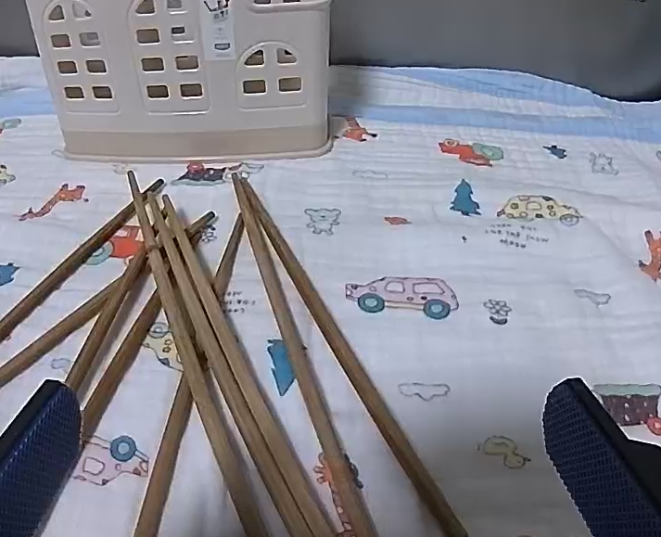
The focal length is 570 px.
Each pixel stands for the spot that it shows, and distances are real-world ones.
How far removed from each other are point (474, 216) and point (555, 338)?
9.7cm

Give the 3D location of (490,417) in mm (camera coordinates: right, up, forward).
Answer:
(70, -65, 236)

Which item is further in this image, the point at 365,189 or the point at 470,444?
the point at 365,189

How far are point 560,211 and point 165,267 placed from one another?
0.235m

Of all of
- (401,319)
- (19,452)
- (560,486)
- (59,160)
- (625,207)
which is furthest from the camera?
(59,160)

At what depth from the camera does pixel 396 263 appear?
302 millimetres

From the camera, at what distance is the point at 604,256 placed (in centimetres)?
30.7

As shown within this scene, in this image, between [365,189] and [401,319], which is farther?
[365,189]

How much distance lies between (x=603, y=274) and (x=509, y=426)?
0.119 meters

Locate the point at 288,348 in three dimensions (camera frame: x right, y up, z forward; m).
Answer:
(-0.019, -0.036, 0.258)

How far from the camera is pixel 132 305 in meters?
0.277

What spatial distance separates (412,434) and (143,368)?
0.405 ft

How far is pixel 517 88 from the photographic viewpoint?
450 mm

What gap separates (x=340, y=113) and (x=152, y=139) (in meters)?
0.142

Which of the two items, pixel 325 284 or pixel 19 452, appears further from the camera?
pixel 325 284

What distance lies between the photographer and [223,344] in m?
0.250

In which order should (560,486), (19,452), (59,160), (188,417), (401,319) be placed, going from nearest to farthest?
(19,452) → (560,486) → (188,417) → (401,319) → (59,160)

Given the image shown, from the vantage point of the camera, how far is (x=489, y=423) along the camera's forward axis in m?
0.234

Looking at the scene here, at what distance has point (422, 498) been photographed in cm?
20.9

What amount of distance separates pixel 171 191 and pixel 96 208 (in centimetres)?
4.9

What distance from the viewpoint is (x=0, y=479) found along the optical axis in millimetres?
70

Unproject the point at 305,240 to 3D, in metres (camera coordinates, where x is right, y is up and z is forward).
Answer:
(-0.014, 0.015, 0.314)

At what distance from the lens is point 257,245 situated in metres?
0.301
